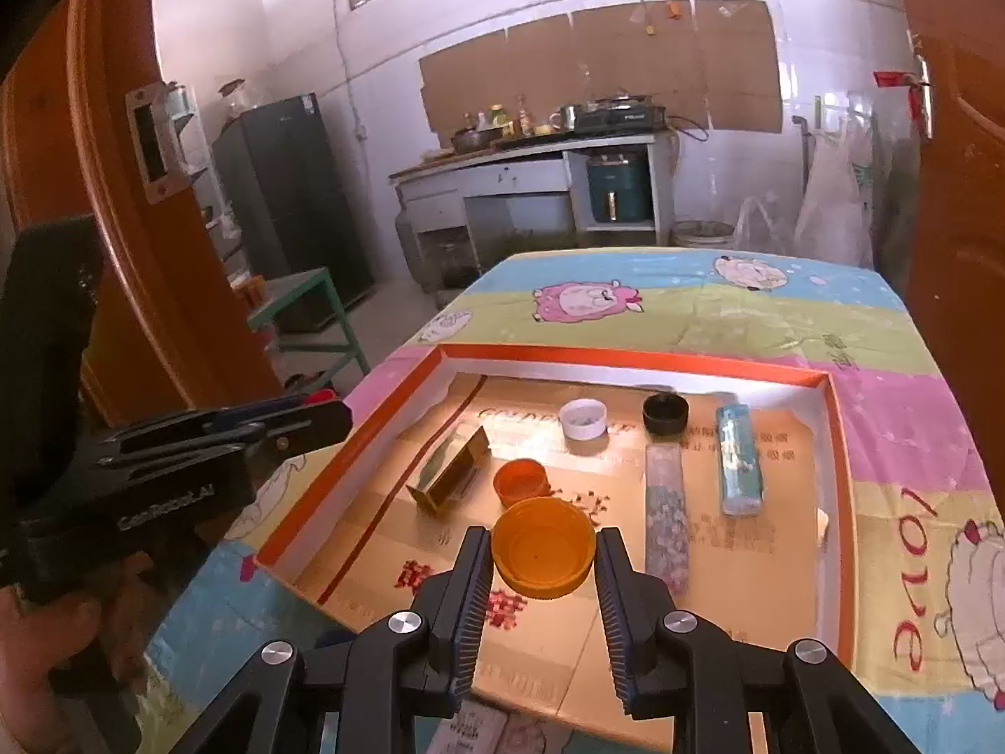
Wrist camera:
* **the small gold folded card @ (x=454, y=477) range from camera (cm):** 25.8
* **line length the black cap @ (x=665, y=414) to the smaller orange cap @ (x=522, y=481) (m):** 0.105
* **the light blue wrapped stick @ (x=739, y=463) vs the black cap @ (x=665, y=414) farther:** black cap
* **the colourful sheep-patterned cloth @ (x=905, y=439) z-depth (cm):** 22.0
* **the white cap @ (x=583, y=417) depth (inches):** 11.0
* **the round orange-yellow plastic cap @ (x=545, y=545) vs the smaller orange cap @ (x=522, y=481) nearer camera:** round orange-yellow plastic cap
